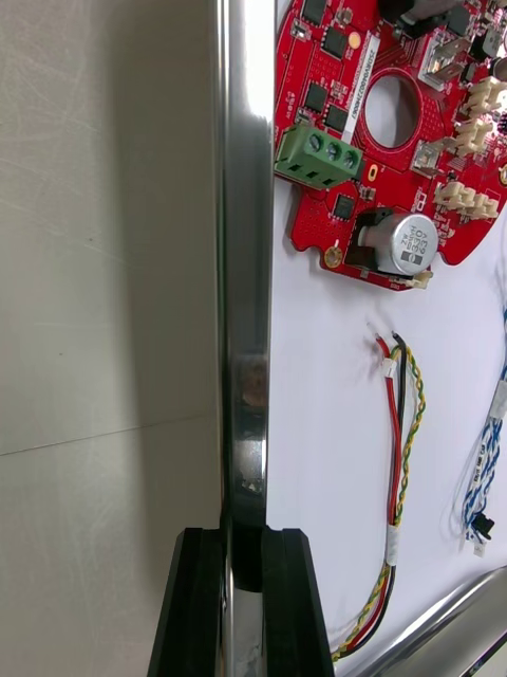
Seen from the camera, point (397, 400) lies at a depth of 205 mm.
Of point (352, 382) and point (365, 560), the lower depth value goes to point (352, 382).
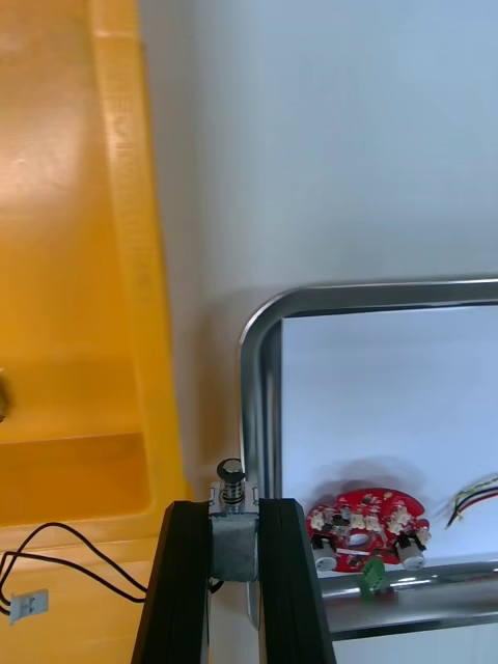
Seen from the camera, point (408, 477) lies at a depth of 284 mm.
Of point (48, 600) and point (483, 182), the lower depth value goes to point (483, 182).
